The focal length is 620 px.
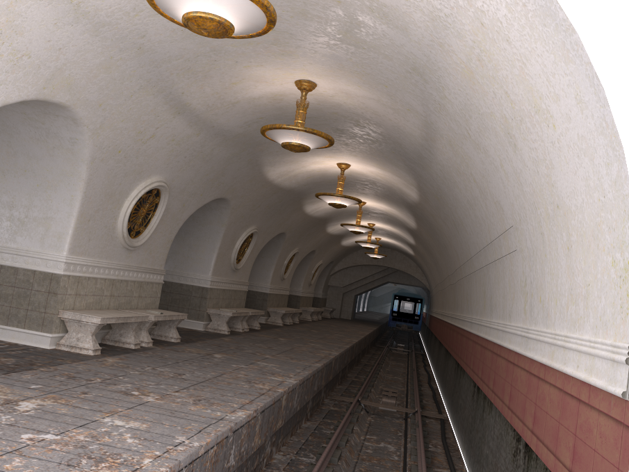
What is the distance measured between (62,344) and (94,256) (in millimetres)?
1359

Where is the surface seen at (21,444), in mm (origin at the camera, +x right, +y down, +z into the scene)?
(-1882, 1341, 3952)

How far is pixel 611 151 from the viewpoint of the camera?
3161mm

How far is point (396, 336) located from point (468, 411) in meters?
33.5

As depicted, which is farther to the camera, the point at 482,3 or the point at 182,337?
the point at 182,337

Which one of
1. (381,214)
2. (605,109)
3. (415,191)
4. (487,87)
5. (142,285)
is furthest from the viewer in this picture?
(381,214)

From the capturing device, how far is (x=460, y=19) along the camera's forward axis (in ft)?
14.7

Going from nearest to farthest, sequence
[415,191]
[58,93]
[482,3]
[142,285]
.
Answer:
1. [482,3]
2. [58,93]
3. [142,285]
4. [415,191]

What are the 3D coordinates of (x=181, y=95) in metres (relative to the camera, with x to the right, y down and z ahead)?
(-1.74, -1.84, 8.08)

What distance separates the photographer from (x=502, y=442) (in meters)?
6.72

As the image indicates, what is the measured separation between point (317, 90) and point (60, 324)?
185 inches

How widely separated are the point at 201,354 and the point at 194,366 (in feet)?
4.64

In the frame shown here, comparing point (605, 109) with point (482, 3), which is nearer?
point (605, 109)

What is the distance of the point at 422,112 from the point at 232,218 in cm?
723

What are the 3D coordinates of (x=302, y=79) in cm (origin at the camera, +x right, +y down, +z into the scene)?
(-16, -208, 822)

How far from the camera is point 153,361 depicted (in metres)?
8.24

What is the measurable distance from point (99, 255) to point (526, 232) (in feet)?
19.9

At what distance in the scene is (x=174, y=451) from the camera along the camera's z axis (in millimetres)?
4315

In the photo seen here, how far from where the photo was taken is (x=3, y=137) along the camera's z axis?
779cm

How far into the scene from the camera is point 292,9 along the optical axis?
6.19 meters

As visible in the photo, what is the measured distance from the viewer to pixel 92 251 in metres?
8.73

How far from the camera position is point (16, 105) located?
23.2 feet
